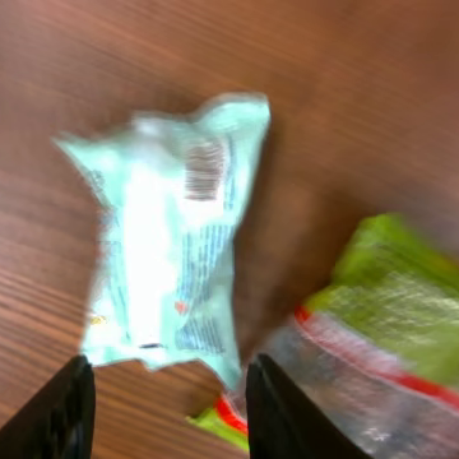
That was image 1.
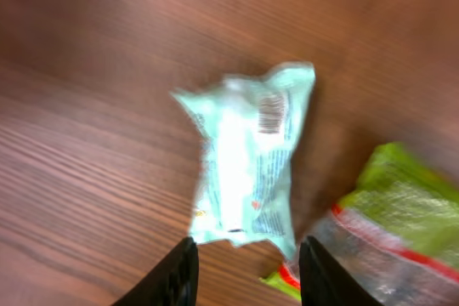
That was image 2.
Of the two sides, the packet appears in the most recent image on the right.
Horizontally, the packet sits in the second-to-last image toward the right.
